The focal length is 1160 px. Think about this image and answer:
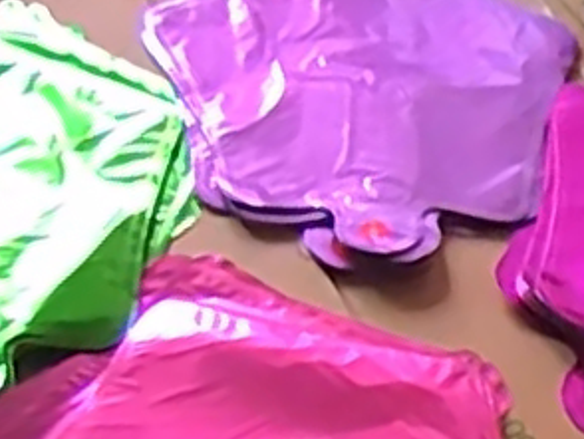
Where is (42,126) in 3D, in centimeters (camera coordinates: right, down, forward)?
(-13.7, -5.1, 64.1)

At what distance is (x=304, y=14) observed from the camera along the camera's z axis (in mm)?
712

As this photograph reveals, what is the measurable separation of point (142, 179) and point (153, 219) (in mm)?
26

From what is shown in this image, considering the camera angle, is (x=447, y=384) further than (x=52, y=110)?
No

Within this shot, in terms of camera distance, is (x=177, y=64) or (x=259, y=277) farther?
(x=177, y=64)

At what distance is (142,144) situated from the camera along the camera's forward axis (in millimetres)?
630

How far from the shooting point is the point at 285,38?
27.55 inches

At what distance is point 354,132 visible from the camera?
64.2 centimetres

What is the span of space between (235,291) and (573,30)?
11.92 inches

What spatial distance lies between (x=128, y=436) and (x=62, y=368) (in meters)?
0.049

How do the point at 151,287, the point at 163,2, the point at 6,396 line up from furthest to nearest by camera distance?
1. the point at 163,2
2. the point at 151,287
3. the point at 6,396

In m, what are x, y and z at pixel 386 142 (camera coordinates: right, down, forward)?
(0.051, -0.042, 0.640)

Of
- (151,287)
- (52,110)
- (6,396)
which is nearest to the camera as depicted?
(6,396)

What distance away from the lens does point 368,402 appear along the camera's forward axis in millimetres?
531

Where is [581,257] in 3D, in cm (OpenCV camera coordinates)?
(14.7, 2.0, 59.8)

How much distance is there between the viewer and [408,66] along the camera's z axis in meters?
0.691

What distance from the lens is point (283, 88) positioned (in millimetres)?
667

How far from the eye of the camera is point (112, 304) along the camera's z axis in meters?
0.565

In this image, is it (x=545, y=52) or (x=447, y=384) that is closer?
(x=447, y=384)

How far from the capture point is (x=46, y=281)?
0.565m

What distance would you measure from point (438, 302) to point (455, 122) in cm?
12.1

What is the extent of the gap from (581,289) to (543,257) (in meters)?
0.026

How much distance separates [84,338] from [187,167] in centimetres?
12.2
